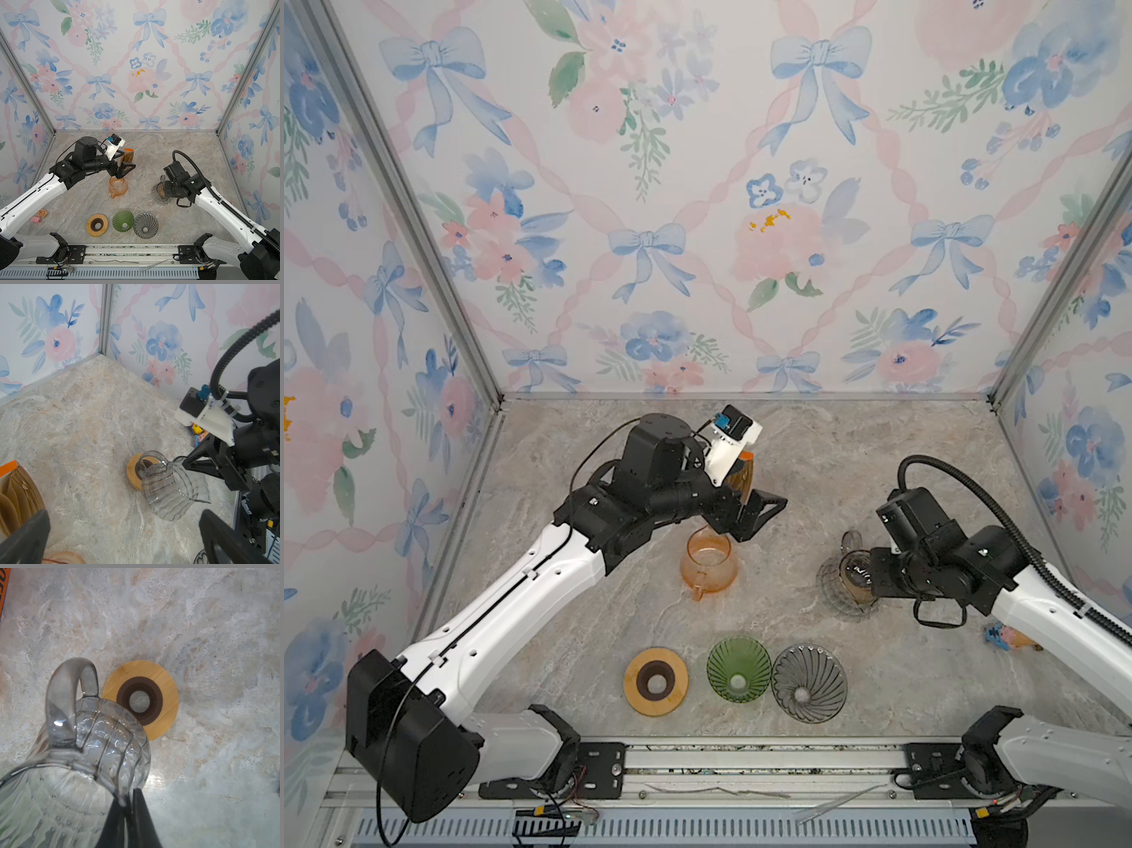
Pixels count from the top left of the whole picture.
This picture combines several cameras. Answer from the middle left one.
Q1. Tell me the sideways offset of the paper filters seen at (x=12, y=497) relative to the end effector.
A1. Left 19 cm

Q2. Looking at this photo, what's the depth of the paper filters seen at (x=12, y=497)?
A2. 26 cm

